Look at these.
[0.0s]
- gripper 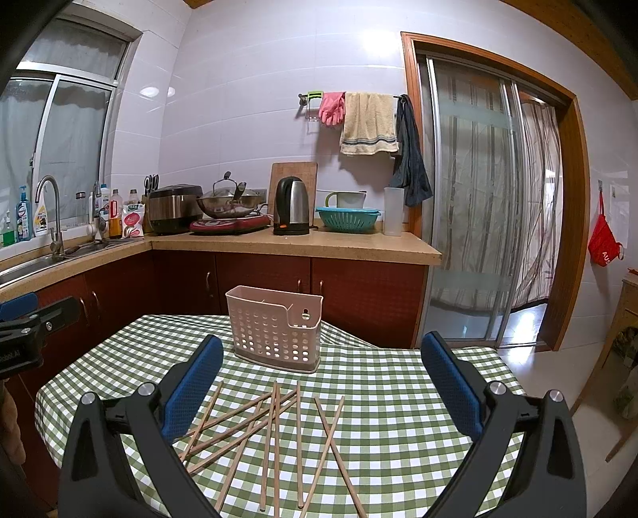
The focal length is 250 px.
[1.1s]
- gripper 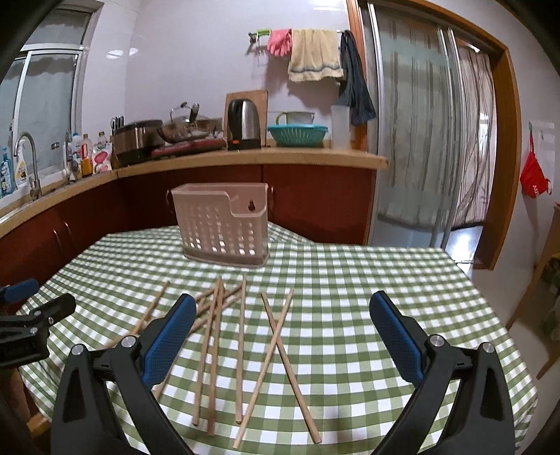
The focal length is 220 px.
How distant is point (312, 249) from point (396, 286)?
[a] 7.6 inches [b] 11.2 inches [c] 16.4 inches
a
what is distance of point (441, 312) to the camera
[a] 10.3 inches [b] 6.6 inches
a
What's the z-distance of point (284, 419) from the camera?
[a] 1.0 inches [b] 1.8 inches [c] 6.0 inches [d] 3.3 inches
c
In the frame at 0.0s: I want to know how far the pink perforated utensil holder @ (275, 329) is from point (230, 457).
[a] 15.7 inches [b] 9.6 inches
b
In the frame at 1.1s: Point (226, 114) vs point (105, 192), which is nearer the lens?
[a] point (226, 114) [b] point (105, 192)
b
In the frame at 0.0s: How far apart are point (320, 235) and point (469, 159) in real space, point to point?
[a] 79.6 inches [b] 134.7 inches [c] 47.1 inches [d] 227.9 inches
c
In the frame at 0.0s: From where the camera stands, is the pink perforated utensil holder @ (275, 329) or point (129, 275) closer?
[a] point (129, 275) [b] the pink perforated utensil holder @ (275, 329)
b
